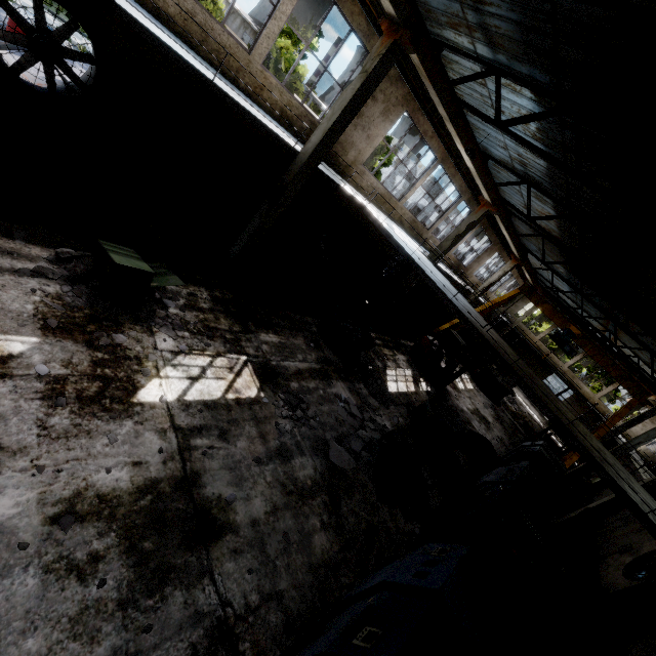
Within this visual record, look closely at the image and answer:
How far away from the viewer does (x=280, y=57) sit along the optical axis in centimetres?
2386

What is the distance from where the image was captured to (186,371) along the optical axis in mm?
6590

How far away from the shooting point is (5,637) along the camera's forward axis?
9.98 feet

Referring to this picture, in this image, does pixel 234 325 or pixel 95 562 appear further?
pixel 234 325

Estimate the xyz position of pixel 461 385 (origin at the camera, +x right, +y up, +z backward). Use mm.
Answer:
(8360, -3620, -20500)

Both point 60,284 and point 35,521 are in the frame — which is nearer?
point 35,521

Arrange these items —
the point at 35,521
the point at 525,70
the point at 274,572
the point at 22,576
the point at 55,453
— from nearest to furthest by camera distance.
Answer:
the point at 22,576 → the point at 35,521 → the point at 55,453 → the point at 274,572 → the point at 525,70

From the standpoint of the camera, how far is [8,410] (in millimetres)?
4215

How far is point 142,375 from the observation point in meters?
5.86

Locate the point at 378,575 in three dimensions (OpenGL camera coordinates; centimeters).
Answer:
(87, -424, -561)

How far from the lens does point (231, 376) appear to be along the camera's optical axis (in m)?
7.35

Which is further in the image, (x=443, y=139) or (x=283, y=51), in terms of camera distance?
(x=283, y=51)

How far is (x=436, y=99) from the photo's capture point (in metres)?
10.2

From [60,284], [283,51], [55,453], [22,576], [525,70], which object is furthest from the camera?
[283,51]

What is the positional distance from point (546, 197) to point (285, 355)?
14.6 metres

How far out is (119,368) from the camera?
18.6 feet

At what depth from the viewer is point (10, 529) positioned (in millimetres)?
3525

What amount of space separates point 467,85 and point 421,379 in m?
12.3

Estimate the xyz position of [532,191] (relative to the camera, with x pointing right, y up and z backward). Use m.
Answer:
(10.05, 6.73, -16.12)

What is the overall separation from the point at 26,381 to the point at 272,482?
414 cm

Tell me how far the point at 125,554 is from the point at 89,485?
98cm

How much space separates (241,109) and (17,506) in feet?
29.1

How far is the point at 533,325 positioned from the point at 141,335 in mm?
60991
